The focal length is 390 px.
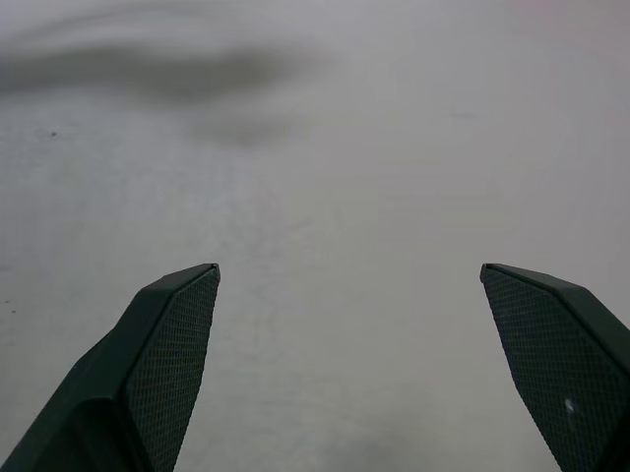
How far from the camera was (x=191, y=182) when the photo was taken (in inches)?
8.37

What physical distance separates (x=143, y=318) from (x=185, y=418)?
0.024m

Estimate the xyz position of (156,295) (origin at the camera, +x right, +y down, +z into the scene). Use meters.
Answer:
(-0.029, 0.011, 0.074)

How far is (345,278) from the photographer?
0.180 meters

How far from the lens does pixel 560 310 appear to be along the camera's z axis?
70 mm

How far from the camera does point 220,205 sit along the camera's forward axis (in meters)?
0.204

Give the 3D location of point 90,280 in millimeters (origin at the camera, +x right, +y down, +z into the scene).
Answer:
(-101, 21, 177)

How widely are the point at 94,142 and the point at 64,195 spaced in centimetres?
4.2

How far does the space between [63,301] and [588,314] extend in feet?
0.618

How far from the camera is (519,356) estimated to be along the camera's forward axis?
85 mm

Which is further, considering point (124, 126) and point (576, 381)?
point (124, 126)

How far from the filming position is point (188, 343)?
8.0 centimetres

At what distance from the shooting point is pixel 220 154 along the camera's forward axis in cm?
22.4

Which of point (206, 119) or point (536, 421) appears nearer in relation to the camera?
point (536, 421)

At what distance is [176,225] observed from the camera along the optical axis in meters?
0.198

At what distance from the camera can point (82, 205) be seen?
20.1cm

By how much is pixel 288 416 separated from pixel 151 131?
0.182 metres

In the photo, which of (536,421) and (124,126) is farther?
(124,126)

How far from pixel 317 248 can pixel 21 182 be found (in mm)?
163

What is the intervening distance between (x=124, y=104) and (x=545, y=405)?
0.268 m

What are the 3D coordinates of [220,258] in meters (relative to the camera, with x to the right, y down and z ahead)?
(-0.043, 0.011, 0.188)
